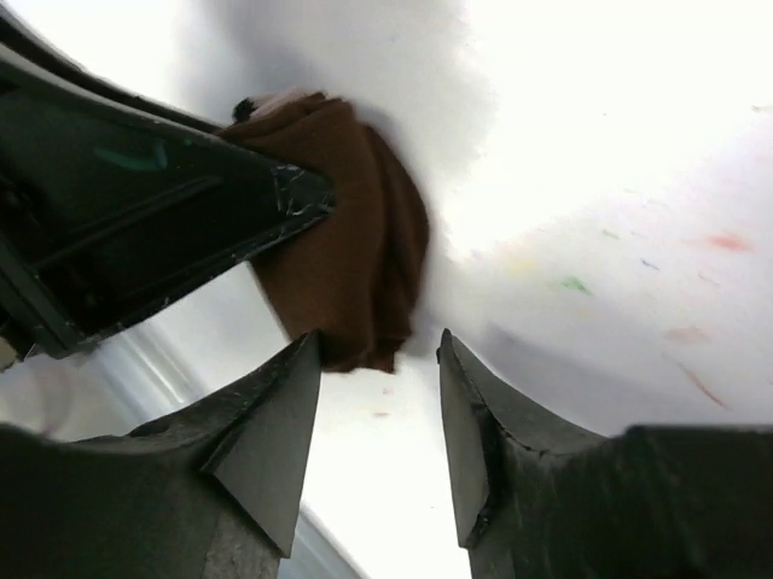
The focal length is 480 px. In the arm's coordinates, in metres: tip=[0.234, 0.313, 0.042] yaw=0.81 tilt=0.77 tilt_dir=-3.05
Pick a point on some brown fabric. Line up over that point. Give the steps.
Brown fabric: pixel (344, 280)
Where the gripper would land: (412, 323)
Error right in the image ≈ -0.012 m
Error up in the image ≈ 0.020 m
Image right, in the arm's axes = (cos(yaw), sin(yaw)) = (cos(0.81), sin(0.81)) = (0.689, 0.724)
Image up, in the arm's axes = (-sin(yaw), cos(yaw)) = (-0.724, 0.689)
Move = error right × image right + error up × image up = -0.012 × (0.689, 0.724) + 0.020 × (-0.724, 0.689) = (-0.023, 0.005) m
New position = tip + move = (0.234, 0.313) + (-0.023, 0.005) = (0.211, 0.318) m
Distance to move = √((-0.023)² + 0.005²) = 0.024 m
Lined up already (within 0.02 m)? 0.024 ≥ 0.02, so no
